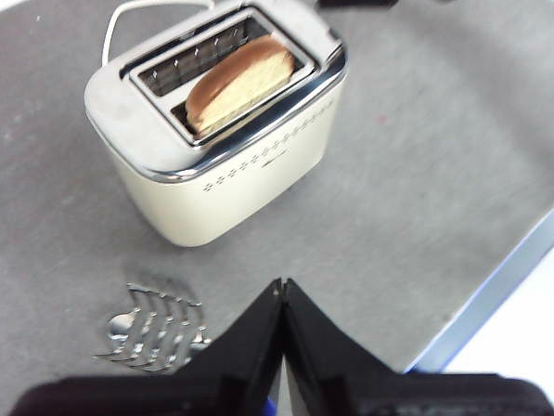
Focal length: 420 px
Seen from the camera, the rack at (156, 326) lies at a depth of 472 millimeters.
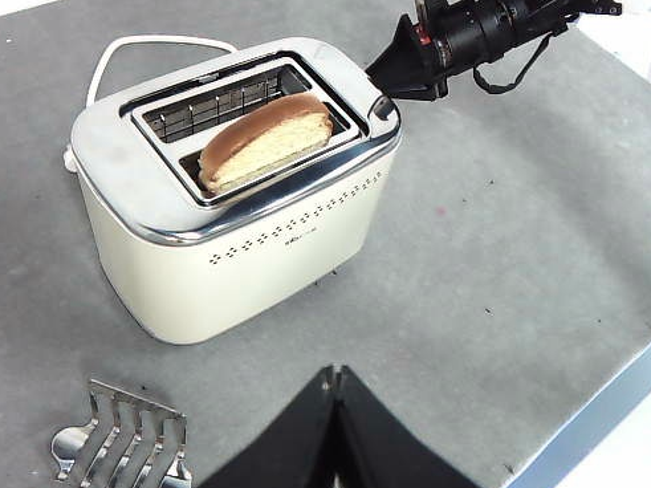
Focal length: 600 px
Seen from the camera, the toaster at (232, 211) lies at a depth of 418 millimeters.
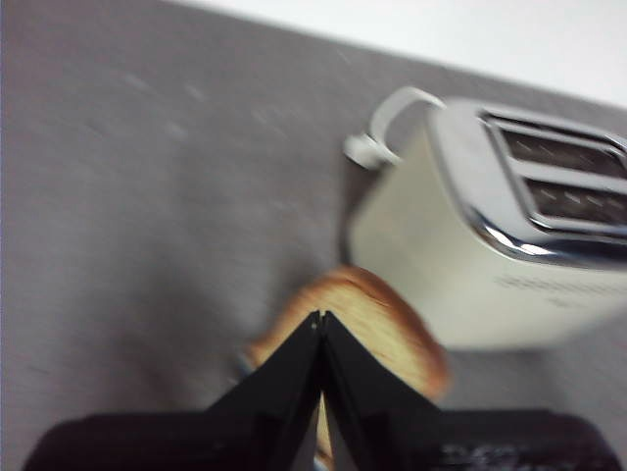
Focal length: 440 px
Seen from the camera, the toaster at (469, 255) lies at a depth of 289 millimeters.
